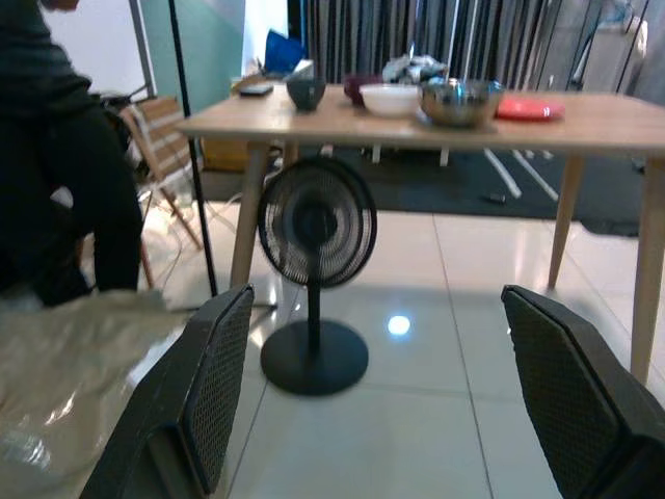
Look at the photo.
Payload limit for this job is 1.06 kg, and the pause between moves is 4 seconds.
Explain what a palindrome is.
A palindrome is a word or phrase that reads the same forwards and backwards.
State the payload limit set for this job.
1.06 kg
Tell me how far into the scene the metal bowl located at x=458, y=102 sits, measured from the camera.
77.8 centimeters from the camera.
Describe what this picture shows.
An open gripper faces a room with a shiny tiled floor, a black fan, a wooden table with bowls on it, and a person in dark clothes at the left.
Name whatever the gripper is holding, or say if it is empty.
Nothing, it is empty.
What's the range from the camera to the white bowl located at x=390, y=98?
The white bowl located at x=390, y=98 sits about 89.6 centimeters away.
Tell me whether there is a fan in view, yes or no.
Yes, there is.
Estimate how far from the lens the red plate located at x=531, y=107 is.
93.7 centimeters or so.
